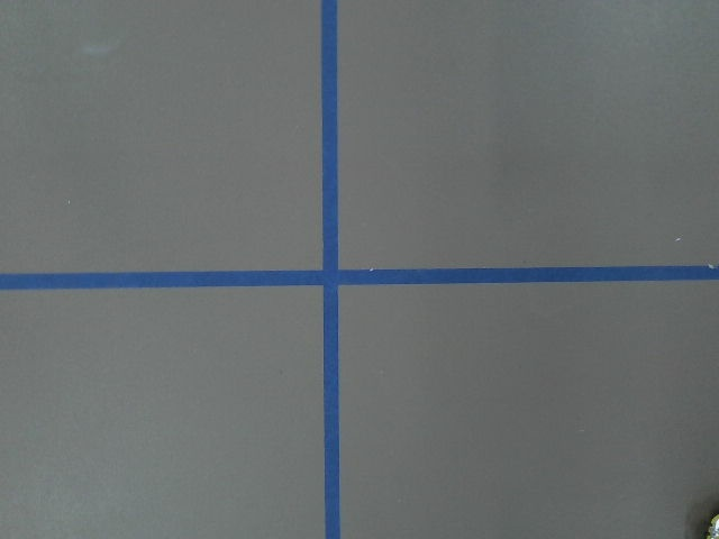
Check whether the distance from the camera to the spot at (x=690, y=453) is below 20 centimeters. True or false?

false

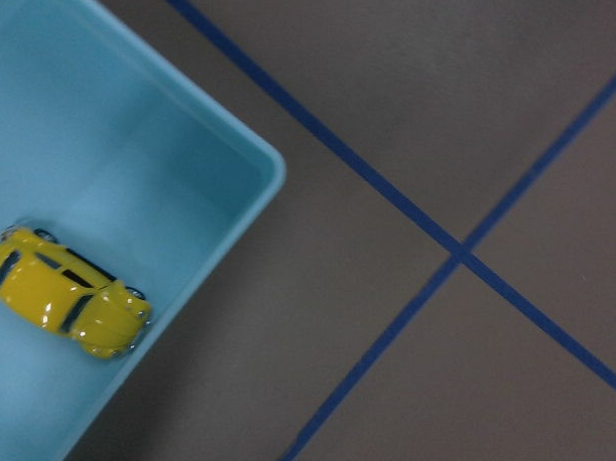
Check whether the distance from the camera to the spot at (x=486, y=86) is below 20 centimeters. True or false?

false

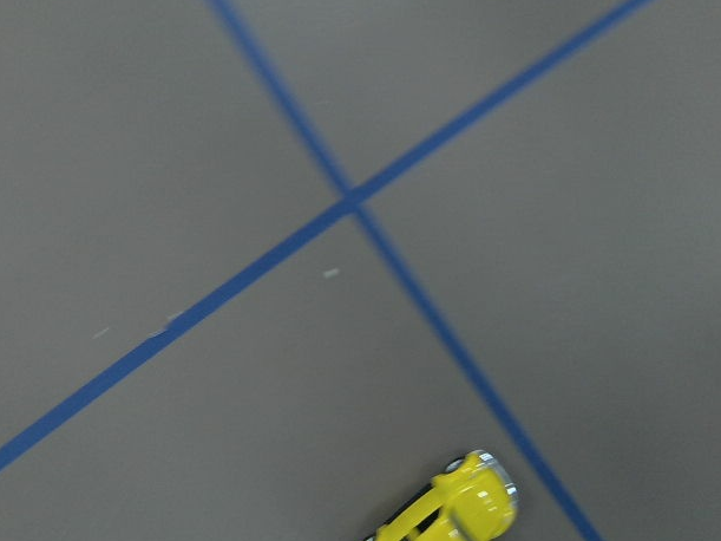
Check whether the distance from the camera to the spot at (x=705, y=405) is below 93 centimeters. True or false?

true

